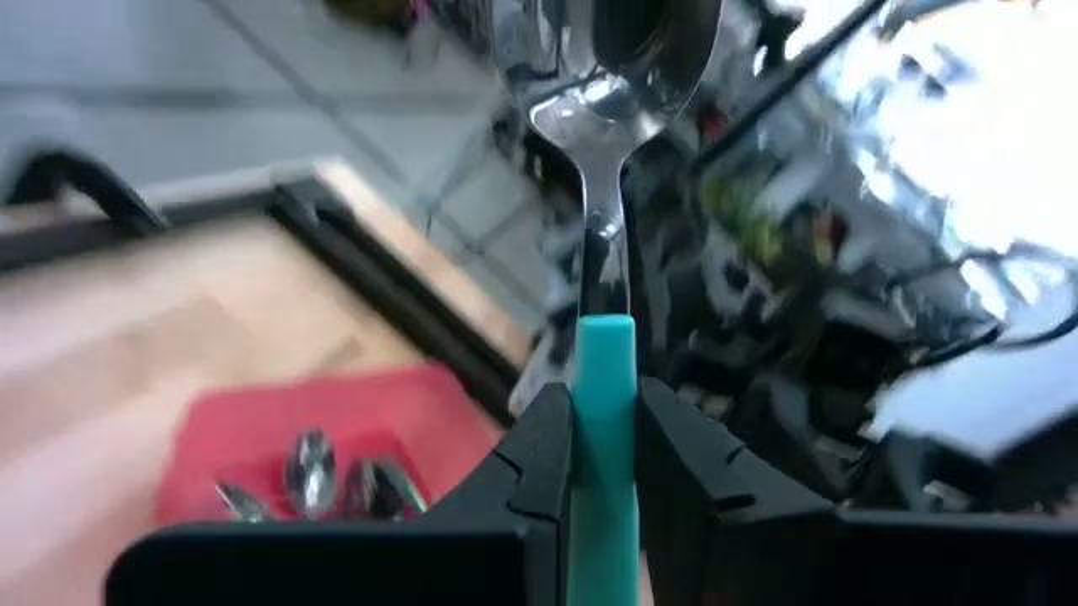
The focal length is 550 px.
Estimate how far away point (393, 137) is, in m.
2.848
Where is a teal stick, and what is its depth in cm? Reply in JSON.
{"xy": [603, 512], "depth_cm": 8.9}
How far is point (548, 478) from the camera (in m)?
0.067
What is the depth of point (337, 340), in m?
0.444
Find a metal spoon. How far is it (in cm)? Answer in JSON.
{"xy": [312, 462], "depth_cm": 30.8}
